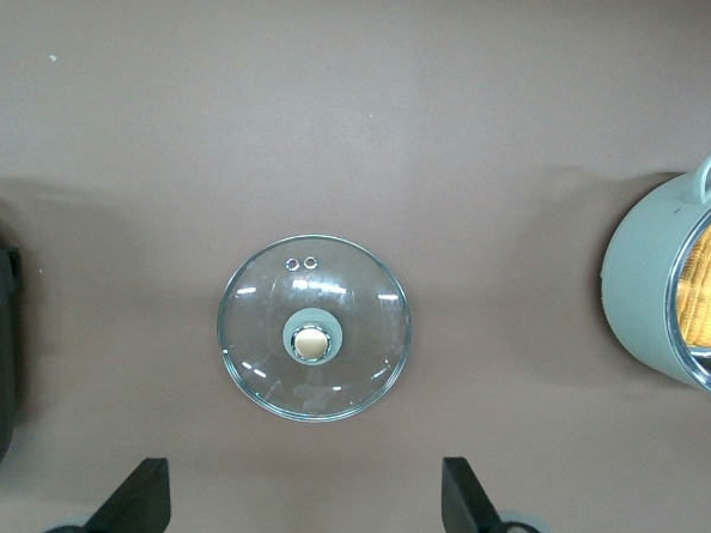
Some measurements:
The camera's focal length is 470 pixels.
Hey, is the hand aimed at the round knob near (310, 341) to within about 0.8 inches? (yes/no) No
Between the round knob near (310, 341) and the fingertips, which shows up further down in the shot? The fingertips.
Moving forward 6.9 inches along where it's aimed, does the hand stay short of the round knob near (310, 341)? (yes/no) Yes
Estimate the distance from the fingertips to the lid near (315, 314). 15.7 inches.
